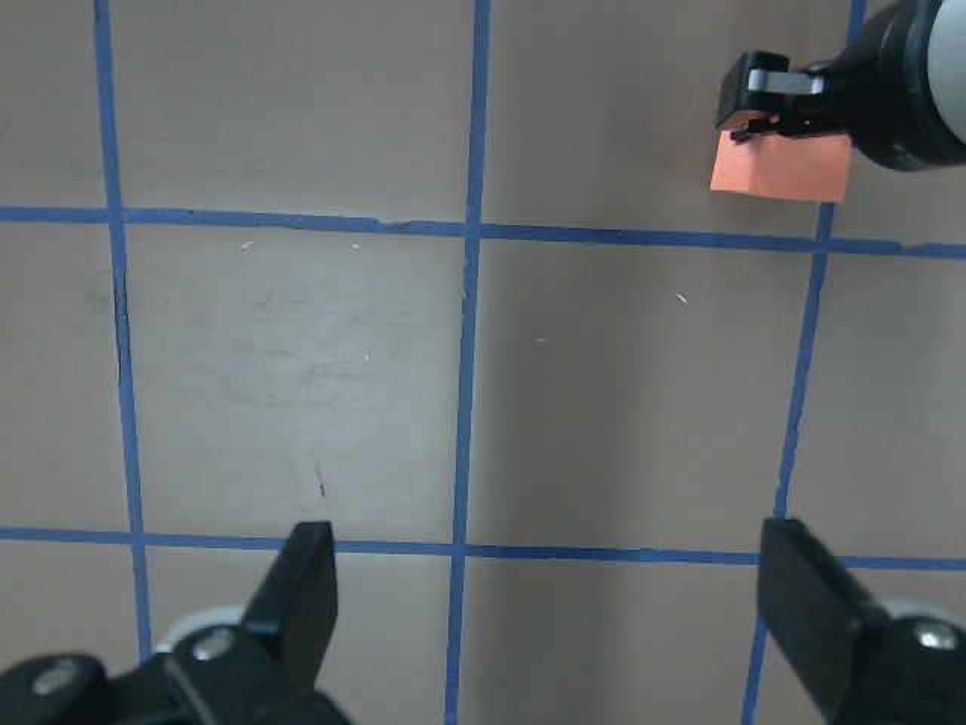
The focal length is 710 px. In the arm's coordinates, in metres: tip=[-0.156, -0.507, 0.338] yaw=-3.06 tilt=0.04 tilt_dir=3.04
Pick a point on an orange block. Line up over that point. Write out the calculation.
Orange block: pixel (803, 169)
Spot straight below the gripper: (505, 312)
Error right in the picture ≈ 0.177 m
Error up in the picture ≈ 0.089 m
Picture right, in the arm's axes = (cos(yaw), sin(yaw)) = (cos(-3.06), sin(-3.06)) = (-0.997, -0.082)
Picture up, in the arm's axes = (-sin(yaw), cos(yaw)) = (0.082, -0.997)
Move = error right · picture right + error up · picture up = 0.177 · (-0.997, -0.082) + 0.089 · (0.082, -0.997) = (-0.169, -0.103) m
Goal = tip + move = (-0.156, -0.507) + (-0.169, -0.103) = (-0.325, -0.610) m
Length of the move = √((-0.169)² + (-0.103)²) = 0.198 m
Lined up to begin with (within 0.02 m)? 0.198 ≥ 0.02, so no
